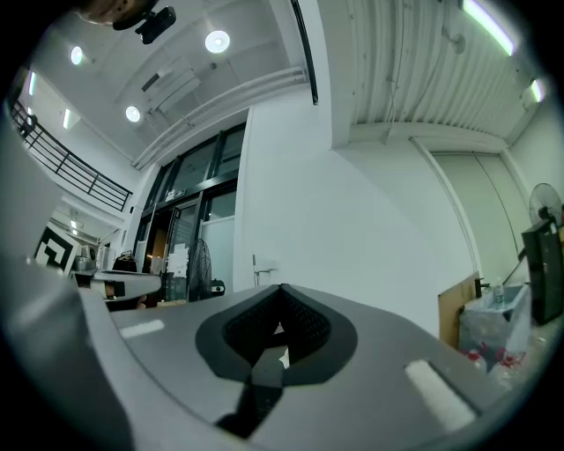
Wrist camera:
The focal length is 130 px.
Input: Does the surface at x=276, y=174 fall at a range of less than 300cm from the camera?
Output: Yes
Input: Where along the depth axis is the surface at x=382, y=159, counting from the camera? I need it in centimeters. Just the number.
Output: 113.4
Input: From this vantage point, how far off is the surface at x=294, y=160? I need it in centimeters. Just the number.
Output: 141.6
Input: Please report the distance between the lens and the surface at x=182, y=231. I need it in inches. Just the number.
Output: 78.7
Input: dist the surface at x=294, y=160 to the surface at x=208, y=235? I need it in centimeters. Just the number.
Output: 155.3
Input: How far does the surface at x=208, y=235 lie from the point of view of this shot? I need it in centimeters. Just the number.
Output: 179.8
